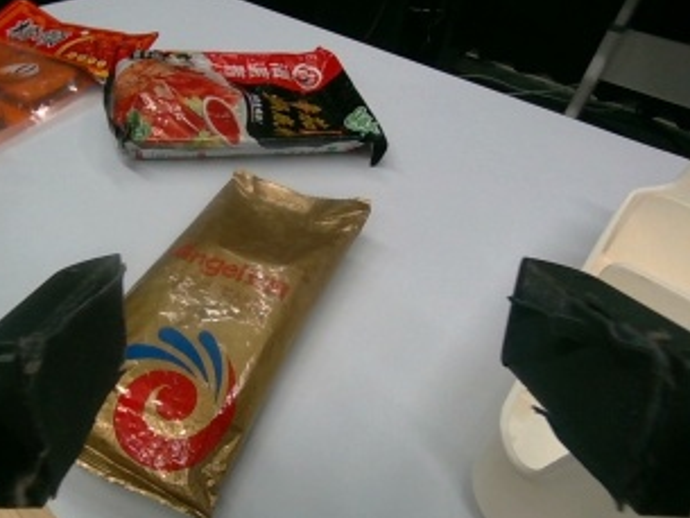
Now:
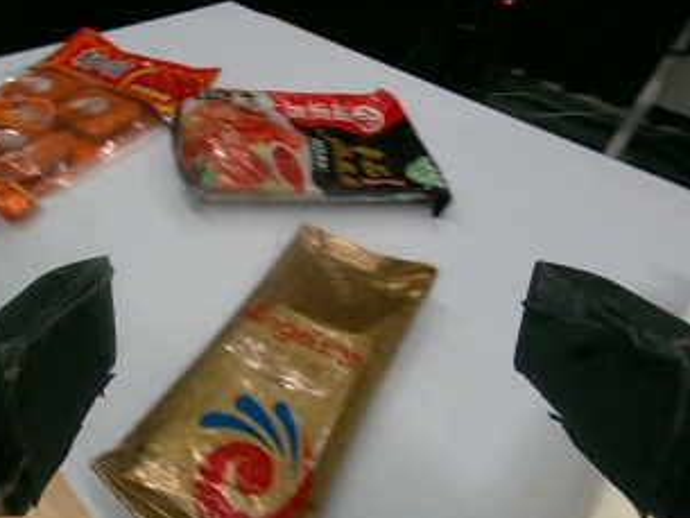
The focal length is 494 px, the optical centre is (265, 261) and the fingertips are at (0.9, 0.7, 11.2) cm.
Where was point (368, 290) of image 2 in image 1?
[301, 229]
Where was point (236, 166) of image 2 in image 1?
[168, 118]
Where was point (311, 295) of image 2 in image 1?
[241, 233]
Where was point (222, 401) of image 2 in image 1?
[146, 333]
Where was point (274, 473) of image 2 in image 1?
[197, 398]
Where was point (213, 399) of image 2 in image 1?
[137, 332]
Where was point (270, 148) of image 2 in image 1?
[204, 102]
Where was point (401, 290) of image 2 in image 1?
[333, 227]
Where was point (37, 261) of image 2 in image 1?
out of view
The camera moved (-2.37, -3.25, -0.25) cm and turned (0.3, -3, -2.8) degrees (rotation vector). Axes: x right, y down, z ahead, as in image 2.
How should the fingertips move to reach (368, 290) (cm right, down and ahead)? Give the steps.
Same point in image 1: (301, 229)
Lens distortion: small
With the camera's turn undone = (301, 229) rotated by (-0.3, 3, 2.8) degrees = (329, 234)
Shift in y = 234 − 290 = -56 px
Pixels from centre = 234 − 261 = -27 px
Depth = (focal length × move down − pixels from centre × move ahead) ÷ shift = (494 × (-3.25) − (-27) × (-0.25)) ÷ (-56) = (-1605.5 − 6.75) ÷ (-56) = -1612.25 ÷ (-56) = 28.8 cm
Right of the camera = (x − centre x) × depth ÷ focal length = (368 − 265) × 28.8 ÷ 494 = 6.0 cm
Down from the camera = (y − centre y) × depth ÷ focal length = (290 − 261) × 28.8 ÷ 494 = 1.7 cm
From the fingertips = (right, down, depth) − fingertips = (6.0, 1.7, 28.8) − (0.9, 0.7, 11.2) = (5.1, 1.0, 17.6) cm
Between the fingers? no
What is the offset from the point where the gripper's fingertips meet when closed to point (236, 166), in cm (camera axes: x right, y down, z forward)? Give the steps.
Same point in image 1: (168, 118)
Lens distortion: small
With the camera's turn undone = (168, 118) rotated by (-0.3, 3, 2.8) degrees = (202, 118)
Shift in y = 118 − 166 = -48 px
Pixels from centre = 118 − 261 = -143 px
Depth = (focal length × move down − pixels from centre × move ahead) ÷ shift = (494 × (-3.25) − (-143) × (-0.25)) ÷ (-48) = (-1605.5 − 35.75) ÷ (-48) = -1641.25 ÷ (-48) = 34.2 cm
Right of the camera = (x − centre x) × depth ÷ focal length = (236 − 265) × 34.2 ÷ 494 = -2.0 cm
Down from the camera = (y − centre y) × depth ÷ focal length = (166 − 261) × 34.2 ÷ 494 = -6.6 cm
From the fingertips = (right, down, depth) − fingertips = (-2.0, -6.6, 34.2) − (0.9, 0.7, 11.2) = (-2.9, -7.3, 23.0) cm
Between the fingers? no
